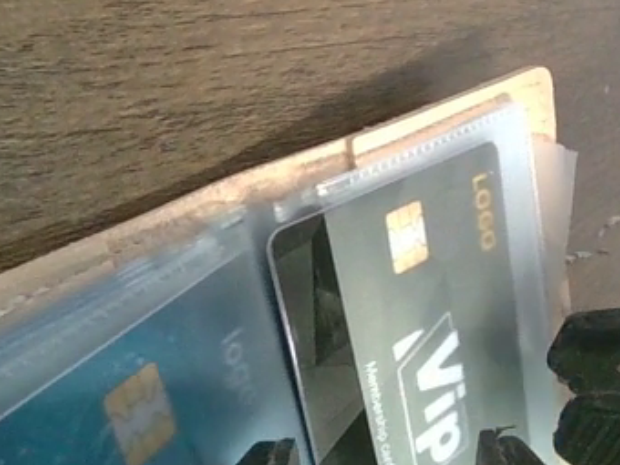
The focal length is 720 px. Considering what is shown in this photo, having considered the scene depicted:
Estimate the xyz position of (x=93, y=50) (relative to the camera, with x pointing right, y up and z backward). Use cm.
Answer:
(-2.7, 2.3, -9.2)

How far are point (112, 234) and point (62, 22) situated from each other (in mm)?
27

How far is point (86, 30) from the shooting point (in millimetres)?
91

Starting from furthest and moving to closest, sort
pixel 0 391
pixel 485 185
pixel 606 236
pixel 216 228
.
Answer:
pixel 606 236, pixel 485 185, pixel 216 228, pixel 0 391

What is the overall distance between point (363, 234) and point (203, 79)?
0.034m

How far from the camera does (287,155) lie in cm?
11.8

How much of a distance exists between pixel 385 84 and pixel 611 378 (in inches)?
3.08

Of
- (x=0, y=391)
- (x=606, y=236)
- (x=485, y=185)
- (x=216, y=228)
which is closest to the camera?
(x=0, y=391)

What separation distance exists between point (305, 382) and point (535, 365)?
0.065 metres

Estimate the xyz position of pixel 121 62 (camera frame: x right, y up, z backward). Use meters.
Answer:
(-0.024, 0.022, -0.095)

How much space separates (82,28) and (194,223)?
28 millimetres

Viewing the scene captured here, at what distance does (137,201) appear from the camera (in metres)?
0.099

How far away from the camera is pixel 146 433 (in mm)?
89

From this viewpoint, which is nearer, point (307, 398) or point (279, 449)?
point (279, 449)

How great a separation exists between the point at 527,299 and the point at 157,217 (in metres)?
0.083

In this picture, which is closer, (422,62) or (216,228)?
(216,228)

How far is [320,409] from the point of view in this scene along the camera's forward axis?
0.114 metres

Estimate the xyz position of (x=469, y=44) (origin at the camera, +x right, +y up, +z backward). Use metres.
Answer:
(0.035, 0.041, -0.154)

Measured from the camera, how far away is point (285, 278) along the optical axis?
10.7 cm

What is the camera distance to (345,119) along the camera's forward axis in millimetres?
127

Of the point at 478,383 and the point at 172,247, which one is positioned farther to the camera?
the point at 478,383

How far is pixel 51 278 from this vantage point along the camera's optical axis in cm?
9.1

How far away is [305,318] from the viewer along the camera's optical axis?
110 mm
